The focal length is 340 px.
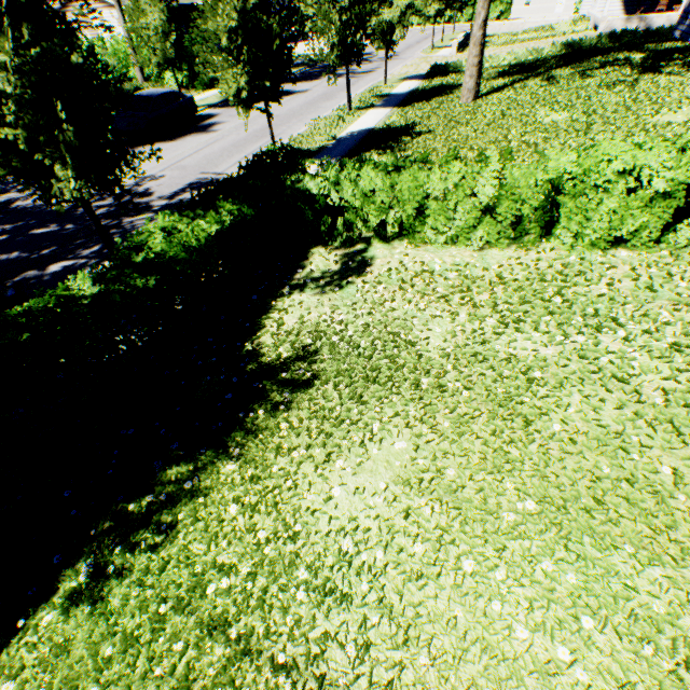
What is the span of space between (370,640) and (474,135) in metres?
14.4

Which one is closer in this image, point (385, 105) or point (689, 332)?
point (689, 332)

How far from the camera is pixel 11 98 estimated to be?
491 cm

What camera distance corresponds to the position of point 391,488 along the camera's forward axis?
3.71 m

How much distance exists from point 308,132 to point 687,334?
1618 cm

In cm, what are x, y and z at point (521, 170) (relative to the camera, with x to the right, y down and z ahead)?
(303, -299, 592)

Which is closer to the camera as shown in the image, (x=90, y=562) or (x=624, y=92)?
(x=90, y=562)

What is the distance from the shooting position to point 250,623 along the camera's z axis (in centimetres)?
301

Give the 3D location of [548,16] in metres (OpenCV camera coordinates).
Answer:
(31.24, -50.46, 53.03)

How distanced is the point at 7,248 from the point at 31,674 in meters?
11.2

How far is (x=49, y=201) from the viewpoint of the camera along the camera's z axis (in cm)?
645

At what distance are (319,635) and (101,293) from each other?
15.9 feet

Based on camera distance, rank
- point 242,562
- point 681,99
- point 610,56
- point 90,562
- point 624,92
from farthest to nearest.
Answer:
point 610,56 > point 624,92 > point 681,99 > point 90,562 > point 242,562

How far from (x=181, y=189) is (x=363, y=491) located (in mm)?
12563

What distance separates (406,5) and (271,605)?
27.4 m

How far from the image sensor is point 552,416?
13.2 feet

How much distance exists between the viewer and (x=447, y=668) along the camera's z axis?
2613 millimetres

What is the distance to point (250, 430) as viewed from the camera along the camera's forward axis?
455cm

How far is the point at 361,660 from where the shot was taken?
272 centimetres

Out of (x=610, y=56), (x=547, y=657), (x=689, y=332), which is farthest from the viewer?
(x=610, y=56)

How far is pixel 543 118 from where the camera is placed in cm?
1232

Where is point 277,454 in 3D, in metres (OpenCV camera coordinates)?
(-0.83, 1.35, 4.27)

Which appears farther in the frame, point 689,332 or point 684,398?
point 689,332
